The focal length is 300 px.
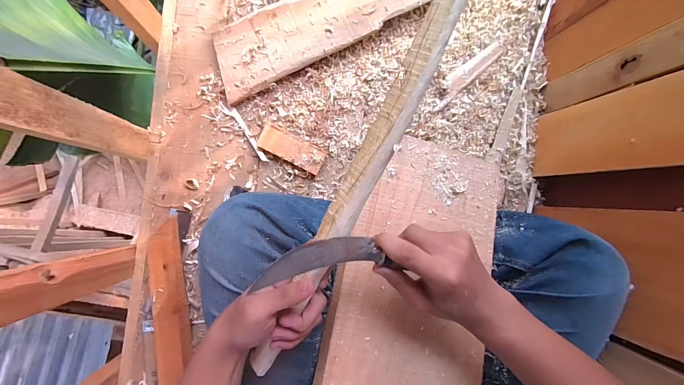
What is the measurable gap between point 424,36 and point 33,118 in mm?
388

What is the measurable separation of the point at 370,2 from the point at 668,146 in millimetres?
473

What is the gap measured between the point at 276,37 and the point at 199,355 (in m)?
0.48

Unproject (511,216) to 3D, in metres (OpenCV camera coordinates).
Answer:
(0.243, 0.035, 0.432)

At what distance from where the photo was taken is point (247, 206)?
0.32m

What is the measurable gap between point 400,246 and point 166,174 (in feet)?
1.49

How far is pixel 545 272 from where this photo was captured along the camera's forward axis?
372 millimetres

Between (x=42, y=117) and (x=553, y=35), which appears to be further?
(x=553, y=35)

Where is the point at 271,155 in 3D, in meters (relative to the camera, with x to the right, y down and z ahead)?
(-0.125, -0.066, 0.535)

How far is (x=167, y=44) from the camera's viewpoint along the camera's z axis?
522 millimetres

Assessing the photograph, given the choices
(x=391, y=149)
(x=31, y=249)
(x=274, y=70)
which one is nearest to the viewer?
(x=391, y=149)

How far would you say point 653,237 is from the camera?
37.5cm

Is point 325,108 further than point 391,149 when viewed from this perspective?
Yes

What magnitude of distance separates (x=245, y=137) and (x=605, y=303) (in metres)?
0.57

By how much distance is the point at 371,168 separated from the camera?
0.734 ft

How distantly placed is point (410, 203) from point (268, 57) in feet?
1.17

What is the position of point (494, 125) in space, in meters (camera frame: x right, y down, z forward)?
(0.285, -0.124, 0.562)

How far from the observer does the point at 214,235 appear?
1.009 feet

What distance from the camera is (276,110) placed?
0.54 metres

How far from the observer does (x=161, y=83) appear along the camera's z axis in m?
0.52

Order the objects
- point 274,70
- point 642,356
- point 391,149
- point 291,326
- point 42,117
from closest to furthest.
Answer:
1. point 391,149
2. point 291,326
3. point 42,117
4. point 642,356
5. point 274,70

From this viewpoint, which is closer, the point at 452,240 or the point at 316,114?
the point at 452,240

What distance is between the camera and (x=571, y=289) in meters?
0.36
